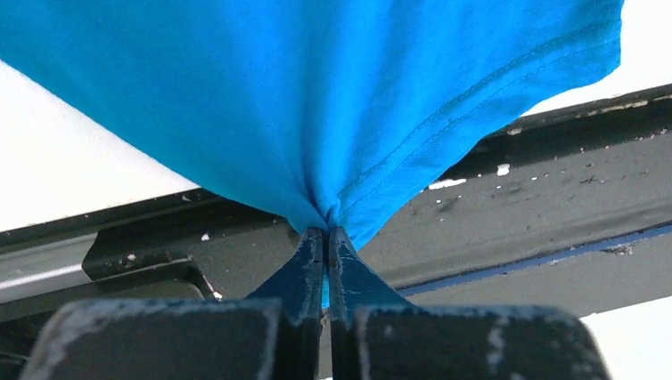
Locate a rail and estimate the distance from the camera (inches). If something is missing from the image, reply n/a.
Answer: 529,195, 6.6 inches
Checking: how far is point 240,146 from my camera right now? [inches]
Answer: 5.2
